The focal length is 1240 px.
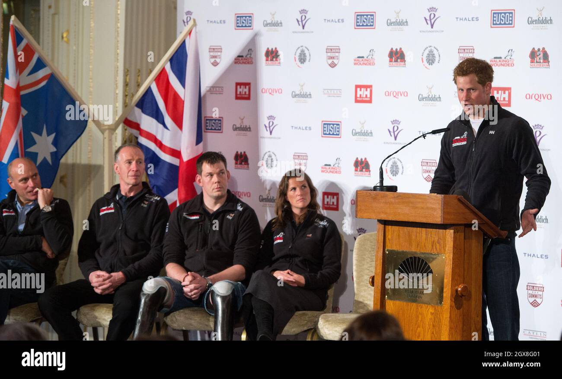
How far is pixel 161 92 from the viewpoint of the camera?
10250mm

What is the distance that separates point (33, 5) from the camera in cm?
1158

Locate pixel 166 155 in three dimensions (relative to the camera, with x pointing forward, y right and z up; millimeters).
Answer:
(10227, -942, 283)

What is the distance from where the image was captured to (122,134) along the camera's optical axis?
1062 cm

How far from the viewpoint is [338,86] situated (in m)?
10.0

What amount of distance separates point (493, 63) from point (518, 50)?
0.23 metres

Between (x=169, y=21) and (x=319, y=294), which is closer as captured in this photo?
(x=319, y=294)

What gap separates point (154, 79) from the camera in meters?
10.2

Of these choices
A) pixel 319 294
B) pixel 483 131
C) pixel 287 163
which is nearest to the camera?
pixel 483 131

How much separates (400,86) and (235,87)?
1.74m

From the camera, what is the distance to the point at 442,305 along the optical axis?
6.11 m

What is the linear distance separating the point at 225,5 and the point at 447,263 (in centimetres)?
521

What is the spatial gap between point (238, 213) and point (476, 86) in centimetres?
258

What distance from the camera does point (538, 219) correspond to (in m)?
8.88

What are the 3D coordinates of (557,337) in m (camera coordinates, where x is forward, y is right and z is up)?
(8.84, 1.97, -1.06)

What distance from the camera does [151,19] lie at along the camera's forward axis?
35.8 feet

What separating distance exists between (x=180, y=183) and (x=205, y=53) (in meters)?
1.50

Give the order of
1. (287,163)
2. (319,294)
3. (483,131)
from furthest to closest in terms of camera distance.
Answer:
1. (287,163)
2. (319,294)
3. (483,131)

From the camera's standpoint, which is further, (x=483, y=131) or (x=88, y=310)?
(x=88, y=310)

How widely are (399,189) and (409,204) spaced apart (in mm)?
3508

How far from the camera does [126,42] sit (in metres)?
10.6

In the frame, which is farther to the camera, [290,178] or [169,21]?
[169,21]

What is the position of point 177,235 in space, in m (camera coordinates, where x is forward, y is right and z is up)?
(8.84, -0.73, -0.33)
